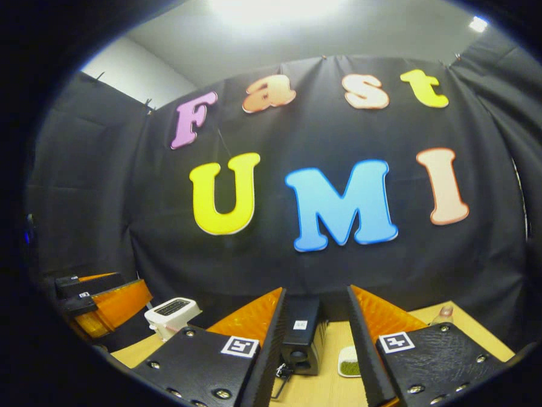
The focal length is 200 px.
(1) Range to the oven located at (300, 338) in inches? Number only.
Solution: 12.2
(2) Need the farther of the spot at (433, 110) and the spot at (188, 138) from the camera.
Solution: spot at (188, 138)
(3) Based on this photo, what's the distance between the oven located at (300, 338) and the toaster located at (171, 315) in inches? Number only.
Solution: 16.6
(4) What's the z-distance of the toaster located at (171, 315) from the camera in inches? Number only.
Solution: 18.1
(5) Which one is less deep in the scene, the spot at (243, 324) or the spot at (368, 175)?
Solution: spot at (243, 324)
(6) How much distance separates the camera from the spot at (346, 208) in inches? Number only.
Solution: 21.6
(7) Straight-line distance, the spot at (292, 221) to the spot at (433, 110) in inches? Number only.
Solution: 28.7
